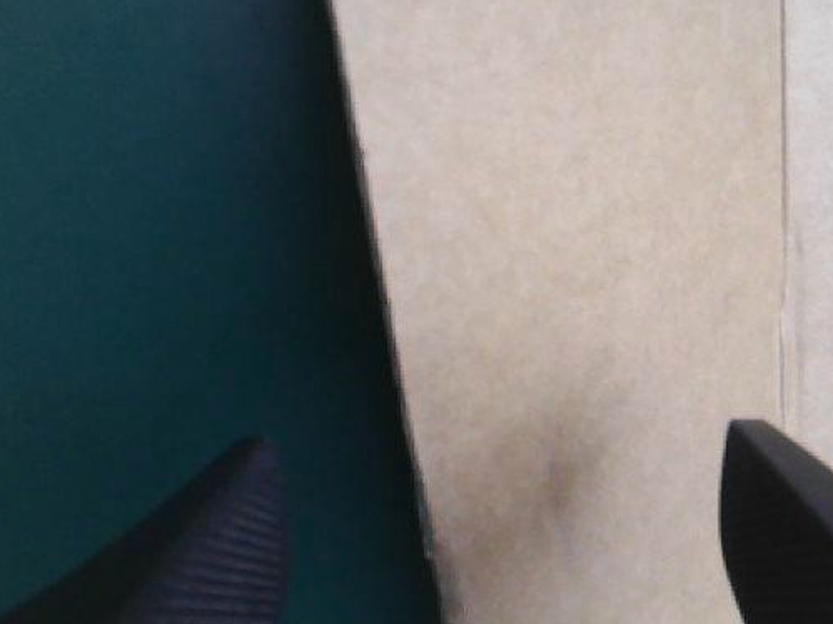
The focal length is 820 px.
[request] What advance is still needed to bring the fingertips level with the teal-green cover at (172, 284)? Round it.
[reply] 0.04 m
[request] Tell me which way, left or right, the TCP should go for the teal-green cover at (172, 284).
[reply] Left
